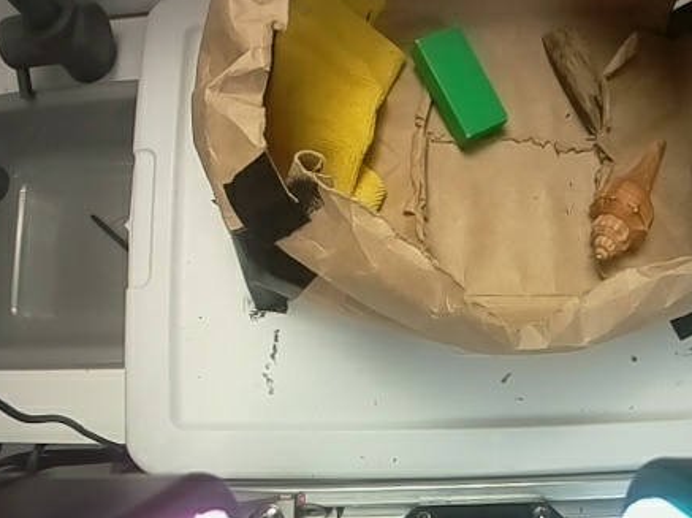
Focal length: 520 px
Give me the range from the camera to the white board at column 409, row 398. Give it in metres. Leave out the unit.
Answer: 0.282
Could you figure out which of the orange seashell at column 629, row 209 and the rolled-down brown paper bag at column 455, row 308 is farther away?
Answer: orange seashell
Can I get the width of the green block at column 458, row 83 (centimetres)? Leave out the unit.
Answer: 3.2
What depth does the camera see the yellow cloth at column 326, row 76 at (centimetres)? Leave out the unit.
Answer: 26.7
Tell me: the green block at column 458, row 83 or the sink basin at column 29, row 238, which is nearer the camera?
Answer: green block
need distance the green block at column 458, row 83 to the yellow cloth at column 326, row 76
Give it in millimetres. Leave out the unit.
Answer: 70
